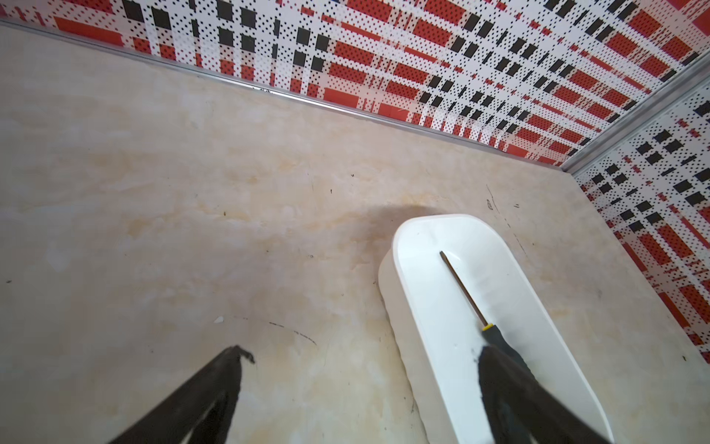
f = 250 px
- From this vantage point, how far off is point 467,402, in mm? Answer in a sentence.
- Looking through the camera, point 467,402 is about 248 mm away.
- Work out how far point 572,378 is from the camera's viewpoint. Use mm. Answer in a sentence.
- The z-distance from the camera to point 572,378 is 237 mm.
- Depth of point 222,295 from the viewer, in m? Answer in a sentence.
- Seen from the camera, point 222,295 lies at a depth of 0.220 m.
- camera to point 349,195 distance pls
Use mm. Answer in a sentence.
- From the lens, point 349,195 is about 339 mm away.
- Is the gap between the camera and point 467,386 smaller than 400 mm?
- Yes
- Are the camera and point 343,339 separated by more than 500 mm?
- No
